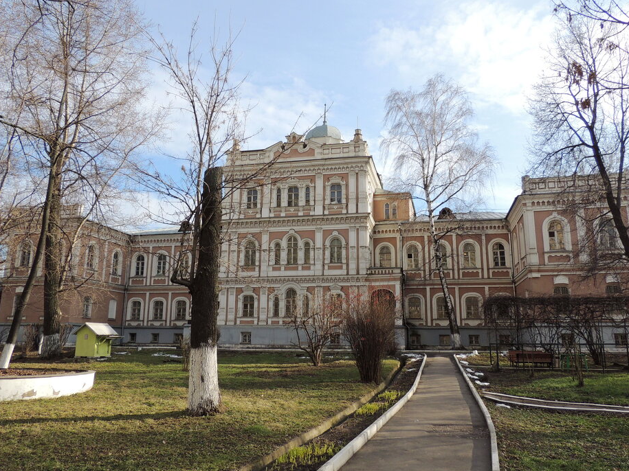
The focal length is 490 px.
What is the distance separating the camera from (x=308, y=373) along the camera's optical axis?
582 inches

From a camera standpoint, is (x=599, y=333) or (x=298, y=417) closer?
(x=298, y=417)

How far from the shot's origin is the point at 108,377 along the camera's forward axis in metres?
12.9

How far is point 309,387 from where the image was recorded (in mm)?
11670

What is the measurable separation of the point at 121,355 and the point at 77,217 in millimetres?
6213

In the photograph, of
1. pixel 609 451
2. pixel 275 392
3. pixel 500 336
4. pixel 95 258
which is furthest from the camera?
pixel 95 258

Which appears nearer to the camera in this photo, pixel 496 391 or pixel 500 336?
pixel 496 391

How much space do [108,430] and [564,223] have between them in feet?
91.6

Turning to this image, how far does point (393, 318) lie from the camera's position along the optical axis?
15.2m

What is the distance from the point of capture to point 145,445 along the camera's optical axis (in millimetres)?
6023

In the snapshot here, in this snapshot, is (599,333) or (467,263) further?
(467,263)

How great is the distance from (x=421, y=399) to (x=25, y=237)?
14524 mm

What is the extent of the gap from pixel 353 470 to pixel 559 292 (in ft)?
85.5

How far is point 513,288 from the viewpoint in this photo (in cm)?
3266

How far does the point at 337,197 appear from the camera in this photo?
32.4m

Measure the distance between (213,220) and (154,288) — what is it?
31.9 metres

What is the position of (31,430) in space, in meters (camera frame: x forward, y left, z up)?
(6.62, 3.80, -2.61)

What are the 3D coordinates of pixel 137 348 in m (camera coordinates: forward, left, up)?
(28.50, 10.25, -6.55)

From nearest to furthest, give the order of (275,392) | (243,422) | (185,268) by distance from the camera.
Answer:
1. (243,422)
2. (185,268)
3. (275,392)

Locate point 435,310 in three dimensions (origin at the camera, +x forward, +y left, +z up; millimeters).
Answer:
(32999, -8163, -5060)

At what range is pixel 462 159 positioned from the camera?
27693 mm

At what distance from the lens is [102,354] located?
19012 mm

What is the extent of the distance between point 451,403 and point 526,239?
21.6 m
